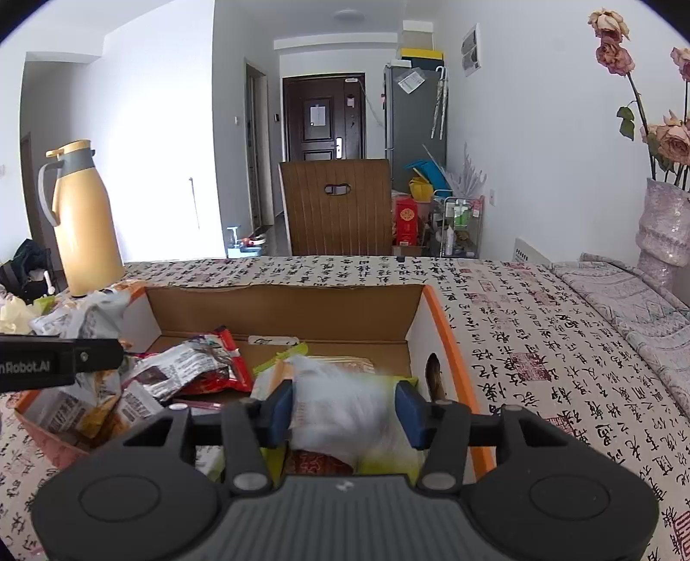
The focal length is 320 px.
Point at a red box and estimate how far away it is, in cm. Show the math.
Pixel: (406, 207)
Edge pixels: (406, 197), (406, 245)
Size in the image = 245 - 197 = 48 px
True size ≈ 28.4 cm
Depth = focal length · true size / size in the image = 320 · 28.4 / 48 = 189.3 cm
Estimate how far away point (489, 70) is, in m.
1.358
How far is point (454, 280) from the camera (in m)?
0.498
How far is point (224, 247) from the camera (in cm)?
267.4
